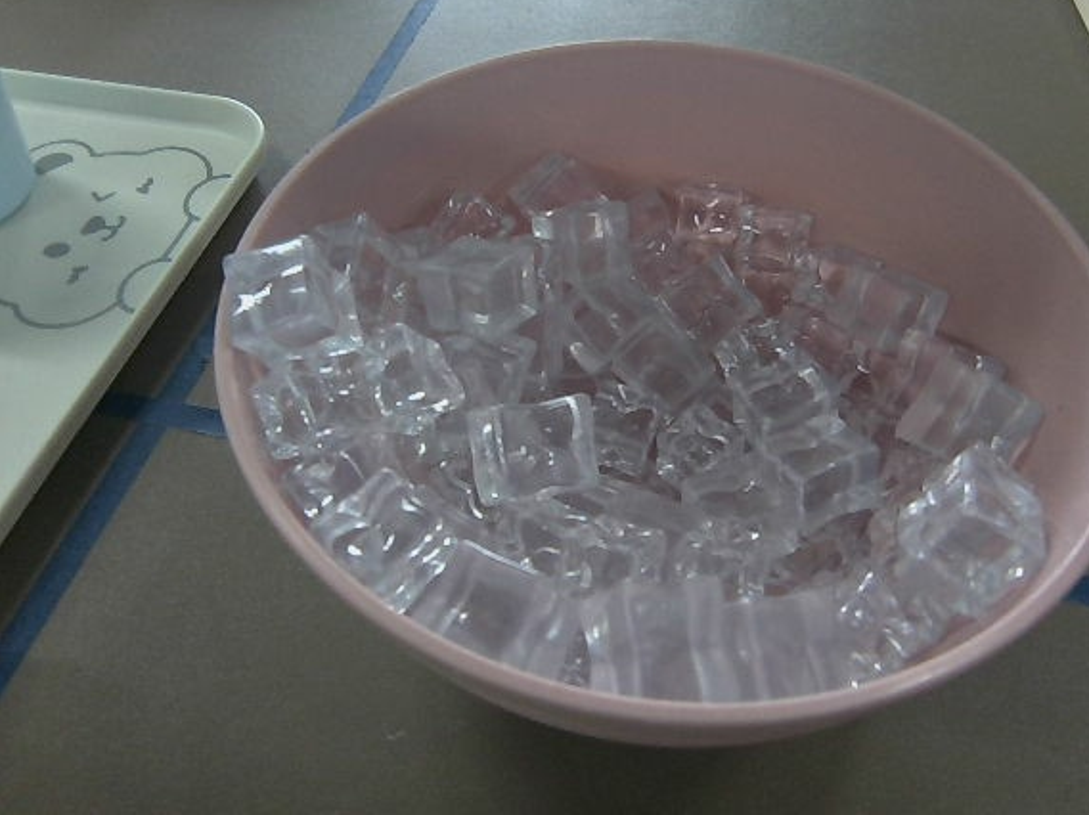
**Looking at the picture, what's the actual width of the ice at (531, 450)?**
0.030 m

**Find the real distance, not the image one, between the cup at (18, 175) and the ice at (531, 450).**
0.265 m

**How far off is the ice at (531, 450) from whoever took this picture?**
0.207 m

